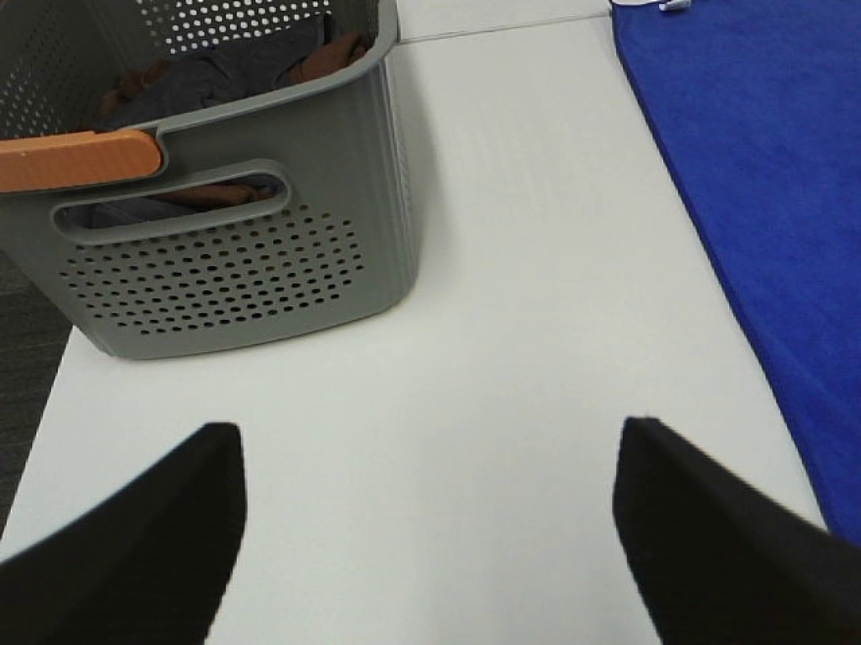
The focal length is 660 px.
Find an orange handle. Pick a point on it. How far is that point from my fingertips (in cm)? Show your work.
Where the fingertips would meet: at (427, 467), depth ≈ 12.1 cm
Orange handle: at (73, 159), depth ≈ 30.6 cm
Forward = object depth - fingertip depth = 30.6 - 12.1 = 18.5 cm
Right of the fingertips ≈ -16.2 cm
Down from the fingertips ≈ -9.3 cm
Total distance = sqrt(forward^2 + right^2 + down^2) = sqrt(18.5^2 + (-16.2)^2 + (-9.3)^2) = 26.3 cm
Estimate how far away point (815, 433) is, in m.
0.376
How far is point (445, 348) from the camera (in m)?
0.441
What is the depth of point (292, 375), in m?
0.440
